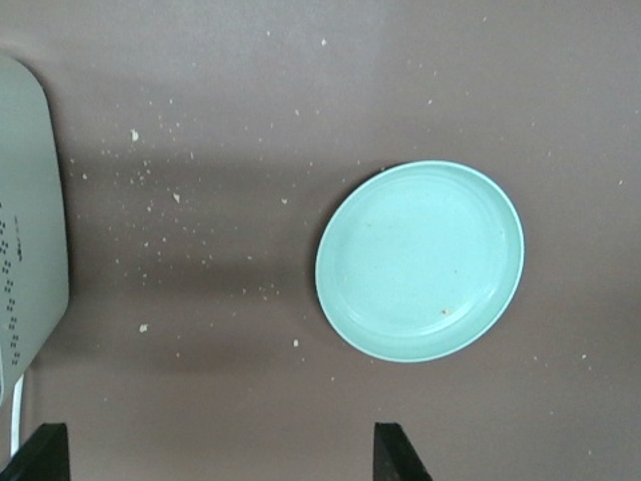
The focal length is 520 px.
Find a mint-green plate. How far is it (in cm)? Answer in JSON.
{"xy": [421, 253], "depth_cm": 49.9}
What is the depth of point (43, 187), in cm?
40.1
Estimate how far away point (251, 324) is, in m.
0.513
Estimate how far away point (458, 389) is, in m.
0.552
